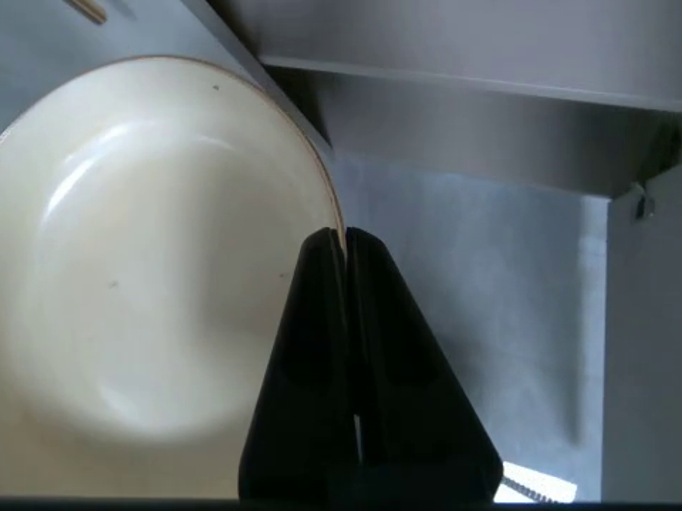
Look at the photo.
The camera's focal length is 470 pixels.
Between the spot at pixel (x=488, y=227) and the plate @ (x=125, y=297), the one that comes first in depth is the plate @ (x=125, y=297).
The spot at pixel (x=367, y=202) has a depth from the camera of 32.2 inches.
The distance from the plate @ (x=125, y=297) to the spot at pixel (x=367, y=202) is 26.5 inches.
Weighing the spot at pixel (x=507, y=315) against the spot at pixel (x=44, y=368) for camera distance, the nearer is the spot at pixel (x=44, y=368).
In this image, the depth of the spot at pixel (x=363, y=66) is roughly 15.8 inches.
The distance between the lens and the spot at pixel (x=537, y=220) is 29.8 inches.
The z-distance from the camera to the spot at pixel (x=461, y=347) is 31.1 inches.
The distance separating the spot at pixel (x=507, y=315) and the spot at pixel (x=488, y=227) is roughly 5.8 inches.
